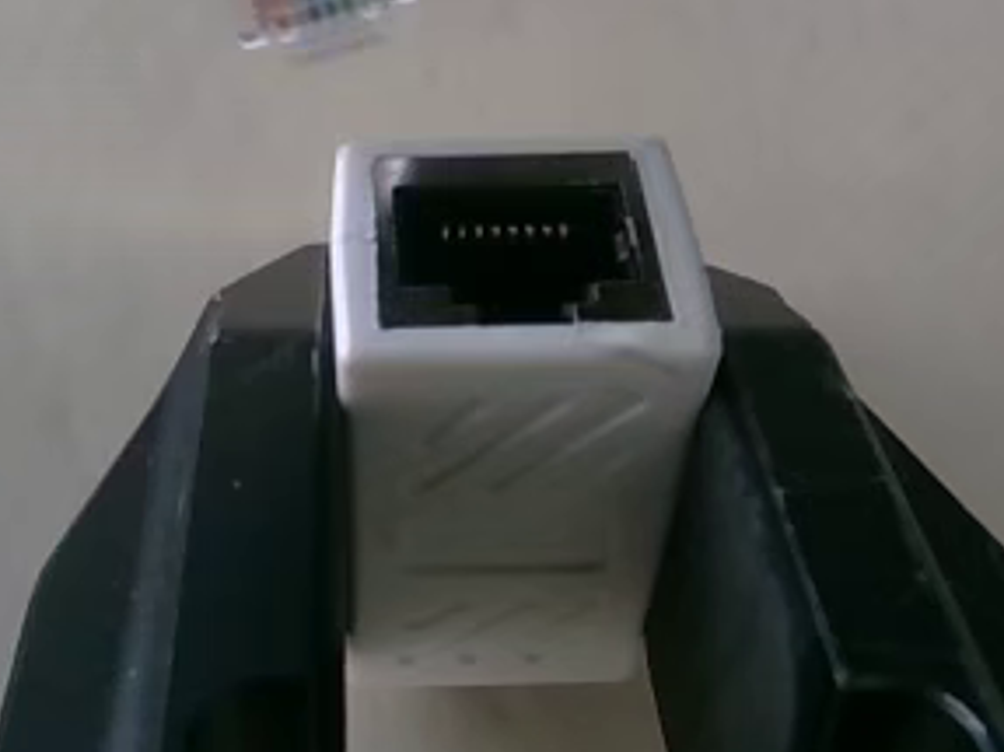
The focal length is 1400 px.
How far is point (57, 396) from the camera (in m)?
0.109
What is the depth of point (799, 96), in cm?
12.9
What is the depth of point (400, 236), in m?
0.081
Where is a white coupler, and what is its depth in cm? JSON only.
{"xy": [508, 424], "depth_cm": 7.6}
